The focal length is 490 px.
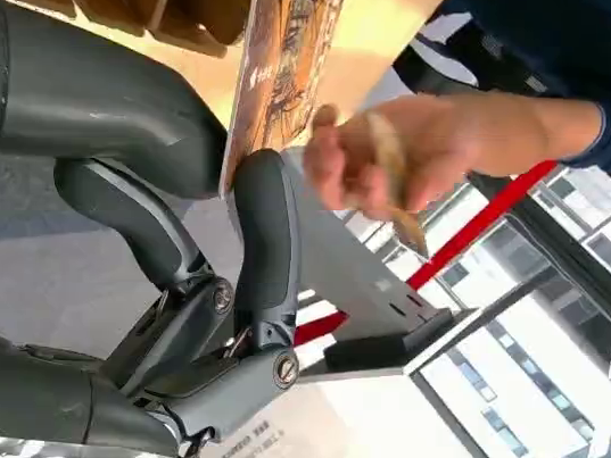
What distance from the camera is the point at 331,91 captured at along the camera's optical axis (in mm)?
547

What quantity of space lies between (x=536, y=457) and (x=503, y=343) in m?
0.79

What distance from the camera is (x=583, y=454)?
339.4 cm

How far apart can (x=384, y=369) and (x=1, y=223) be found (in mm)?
1269

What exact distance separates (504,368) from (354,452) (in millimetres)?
1334

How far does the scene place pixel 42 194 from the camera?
151.2 centimetres

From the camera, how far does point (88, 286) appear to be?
2.14m

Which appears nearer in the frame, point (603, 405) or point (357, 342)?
point (357, 342)

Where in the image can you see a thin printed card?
[286, 60]

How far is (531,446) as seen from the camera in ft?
11.56

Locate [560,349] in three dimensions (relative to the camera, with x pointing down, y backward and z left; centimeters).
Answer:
(81.6, -348.3, -169.1)

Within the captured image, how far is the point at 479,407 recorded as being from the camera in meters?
3.71

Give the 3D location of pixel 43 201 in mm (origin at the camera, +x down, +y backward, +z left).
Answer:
(-92, -1537, 866)

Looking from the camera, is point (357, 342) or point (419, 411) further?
point (419, 411)

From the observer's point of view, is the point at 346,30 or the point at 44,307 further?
the point at 44,307

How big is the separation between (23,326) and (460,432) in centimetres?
298.9

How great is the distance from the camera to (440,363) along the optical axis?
3874 mm

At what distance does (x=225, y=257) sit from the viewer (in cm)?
286.1
